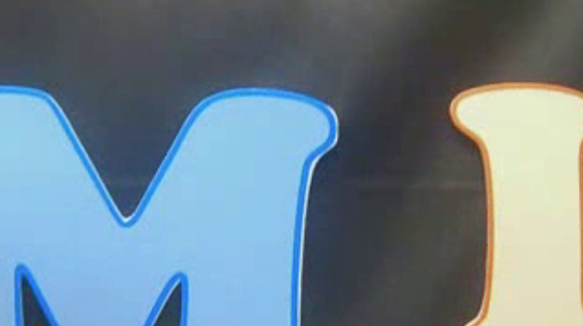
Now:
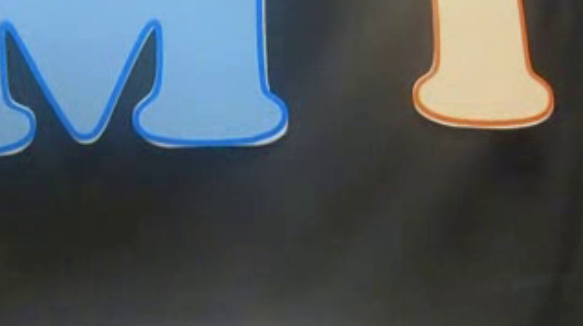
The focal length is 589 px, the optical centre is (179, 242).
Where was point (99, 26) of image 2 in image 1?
[121, 276]
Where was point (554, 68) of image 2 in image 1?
out of view
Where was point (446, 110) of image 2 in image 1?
out of view
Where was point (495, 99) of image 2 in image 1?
out of view
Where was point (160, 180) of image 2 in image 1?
out of view
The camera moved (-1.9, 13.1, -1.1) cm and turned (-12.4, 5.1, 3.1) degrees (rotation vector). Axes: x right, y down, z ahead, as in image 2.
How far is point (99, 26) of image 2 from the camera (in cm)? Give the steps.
Same point in image 1: (121, 276)
Lens distortion: too large to triangulate
Depth ~ 44.5 cm
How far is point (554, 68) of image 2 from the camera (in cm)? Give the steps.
Same point in image 1: out of view, so can't triangulate
Depth ~ 47.0 cm
